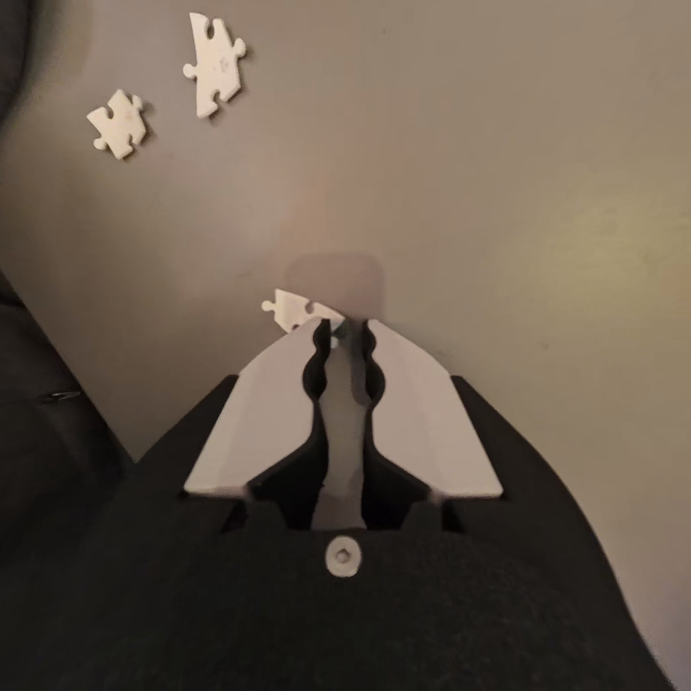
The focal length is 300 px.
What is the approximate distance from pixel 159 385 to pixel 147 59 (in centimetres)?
17.9

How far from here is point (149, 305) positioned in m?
0.190

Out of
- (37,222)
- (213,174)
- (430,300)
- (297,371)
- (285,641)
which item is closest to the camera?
(285,641)

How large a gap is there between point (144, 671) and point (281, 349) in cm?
7.8

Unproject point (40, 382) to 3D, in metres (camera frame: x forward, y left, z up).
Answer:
(0.220, 0.221, -0.027)

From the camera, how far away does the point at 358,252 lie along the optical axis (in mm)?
141

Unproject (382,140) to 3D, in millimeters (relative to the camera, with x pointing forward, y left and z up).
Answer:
(127, -16, 87)

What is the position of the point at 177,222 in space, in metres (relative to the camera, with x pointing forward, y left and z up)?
(0.170, 0.094, 0.069)

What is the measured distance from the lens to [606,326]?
11.5 cm

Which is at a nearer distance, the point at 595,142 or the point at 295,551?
the point at 295,551

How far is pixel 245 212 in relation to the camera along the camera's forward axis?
0.155m

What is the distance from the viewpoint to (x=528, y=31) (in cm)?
10.5

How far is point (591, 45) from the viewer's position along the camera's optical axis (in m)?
0.100

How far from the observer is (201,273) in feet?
0.563

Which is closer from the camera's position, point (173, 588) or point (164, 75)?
point (173, 588)

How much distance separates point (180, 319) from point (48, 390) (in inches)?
5.12

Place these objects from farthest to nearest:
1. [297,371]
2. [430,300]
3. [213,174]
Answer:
[213,174] > [430,300] > [297,371]

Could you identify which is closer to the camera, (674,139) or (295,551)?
(295,551)

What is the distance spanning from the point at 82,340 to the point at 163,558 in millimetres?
231

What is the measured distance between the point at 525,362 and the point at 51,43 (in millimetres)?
304

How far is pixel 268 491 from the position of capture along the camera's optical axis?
64mm

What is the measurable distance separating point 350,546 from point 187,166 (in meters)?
0.189

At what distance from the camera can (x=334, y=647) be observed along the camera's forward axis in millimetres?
40
